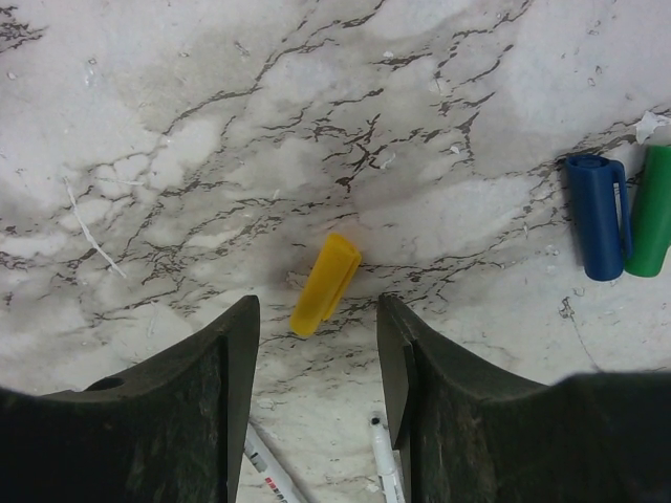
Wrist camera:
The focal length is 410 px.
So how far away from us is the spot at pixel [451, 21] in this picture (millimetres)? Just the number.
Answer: 115
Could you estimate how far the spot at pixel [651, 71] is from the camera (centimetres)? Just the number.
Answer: 12
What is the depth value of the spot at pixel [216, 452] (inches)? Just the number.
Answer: 4
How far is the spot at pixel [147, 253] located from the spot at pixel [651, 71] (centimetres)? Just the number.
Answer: 18
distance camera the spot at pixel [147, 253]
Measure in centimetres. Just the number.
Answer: 16
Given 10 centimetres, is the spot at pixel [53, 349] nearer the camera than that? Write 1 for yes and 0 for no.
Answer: 0
